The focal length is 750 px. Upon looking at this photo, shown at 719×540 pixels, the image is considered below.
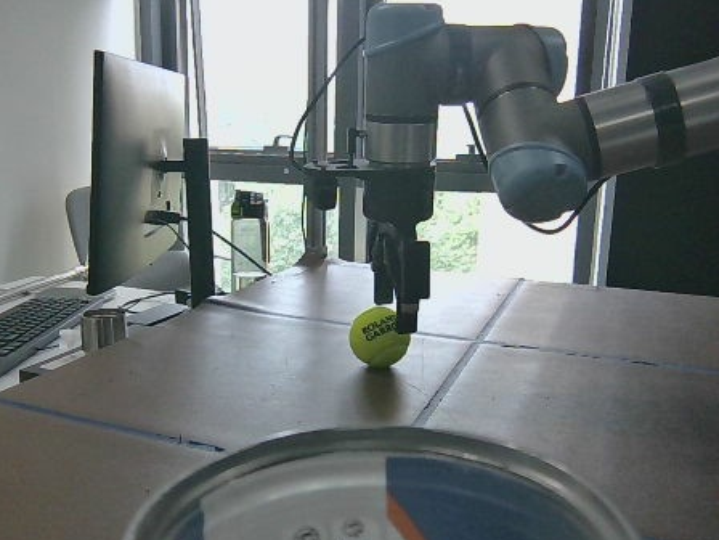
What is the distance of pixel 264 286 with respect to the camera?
1200 millimetres

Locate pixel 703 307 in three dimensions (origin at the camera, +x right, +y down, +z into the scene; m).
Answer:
(0.518, 0.057, 1.151)

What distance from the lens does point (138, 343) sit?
35.07 inches

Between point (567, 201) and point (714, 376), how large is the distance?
0.350 meters

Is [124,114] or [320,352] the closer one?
[320,352]

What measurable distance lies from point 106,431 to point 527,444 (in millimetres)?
364

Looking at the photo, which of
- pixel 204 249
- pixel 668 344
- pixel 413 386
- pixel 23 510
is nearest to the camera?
pixel 23 510

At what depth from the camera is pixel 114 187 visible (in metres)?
1.003

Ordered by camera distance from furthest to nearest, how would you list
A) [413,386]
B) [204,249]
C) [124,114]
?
[204,249], [124,114], [413,386]

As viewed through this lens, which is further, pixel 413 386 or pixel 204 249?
pixel 204 249

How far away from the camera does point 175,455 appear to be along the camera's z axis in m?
0.601

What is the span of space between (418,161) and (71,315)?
0.844m

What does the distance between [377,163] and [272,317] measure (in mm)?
396

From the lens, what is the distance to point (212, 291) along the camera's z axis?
3.993 ft

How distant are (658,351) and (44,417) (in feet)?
2.298

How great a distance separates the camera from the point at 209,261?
120.6 cm

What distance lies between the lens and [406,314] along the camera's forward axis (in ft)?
2.371

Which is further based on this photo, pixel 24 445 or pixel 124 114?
pixel 124 114

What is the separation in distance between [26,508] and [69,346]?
698 millimetres

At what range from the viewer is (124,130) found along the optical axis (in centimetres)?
102.4

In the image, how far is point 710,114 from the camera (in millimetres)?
629

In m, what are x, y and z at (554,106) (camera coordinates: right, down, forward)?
(0.165, -0.138, 0.645)

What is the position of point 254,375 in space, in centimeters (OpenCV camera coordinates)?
(-11.3, 11.3, 79.6)
